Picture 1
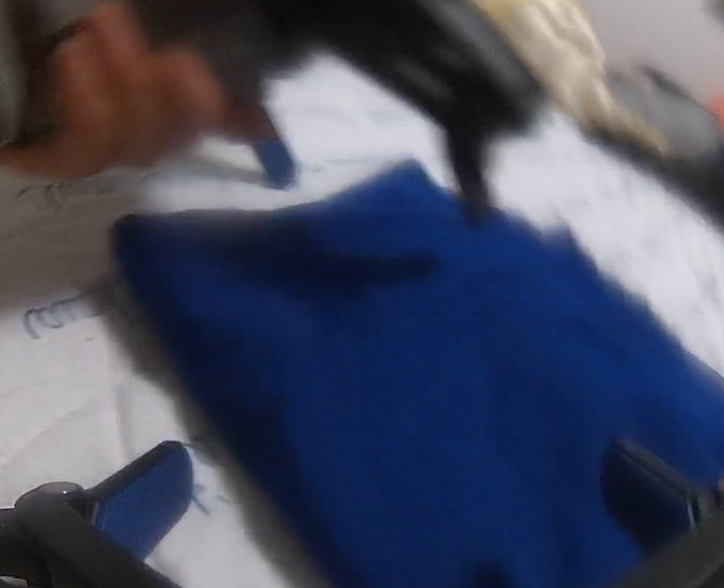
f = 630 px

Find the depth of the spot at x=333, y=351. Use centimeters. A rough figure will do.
~21 centimeters

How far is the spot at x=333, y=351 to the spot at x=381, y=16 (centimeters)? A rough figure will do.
~11 centimeters

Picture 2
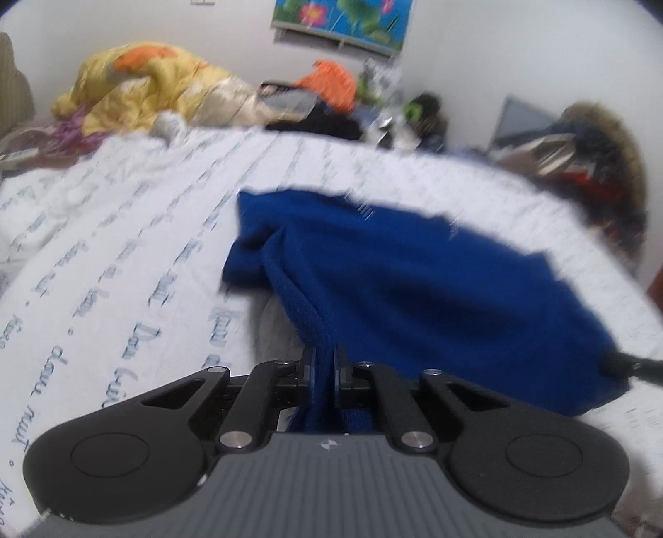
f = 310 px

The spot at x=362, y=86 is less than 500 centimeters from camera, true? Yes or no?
Yes

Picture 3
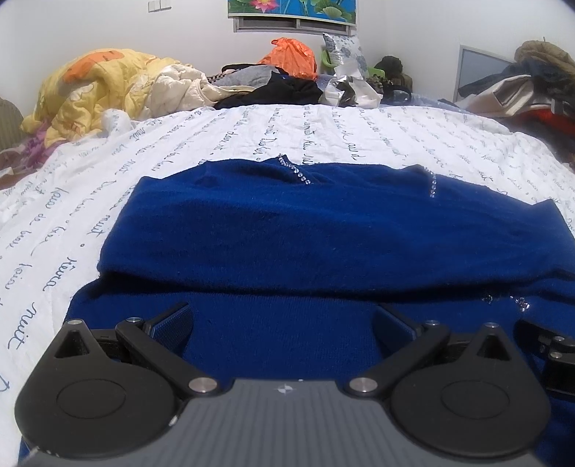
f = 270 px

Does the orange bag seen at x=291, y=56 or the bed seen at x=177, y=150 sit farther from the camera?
The orange bag

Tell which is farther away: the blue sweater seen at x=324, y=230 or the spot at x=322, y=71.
The spot at x=322, y=71

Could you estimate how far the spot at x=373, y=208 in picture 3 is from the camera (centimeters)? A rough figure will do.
~22 centimeters

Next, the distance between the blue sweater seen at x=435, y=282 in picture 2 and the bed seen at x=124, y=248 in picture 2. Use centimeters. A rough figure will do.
~32 centimeters

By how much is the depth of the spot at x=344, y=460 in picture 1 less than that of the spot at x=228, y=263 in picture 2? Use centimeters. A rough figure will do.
8 centimeters

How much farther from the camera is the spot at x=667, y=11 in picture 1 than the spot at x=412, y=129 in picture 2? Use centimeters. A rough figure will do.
83 centimeters

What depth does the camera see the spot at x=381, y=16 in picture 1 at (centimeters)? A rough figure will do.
~20 centimeters

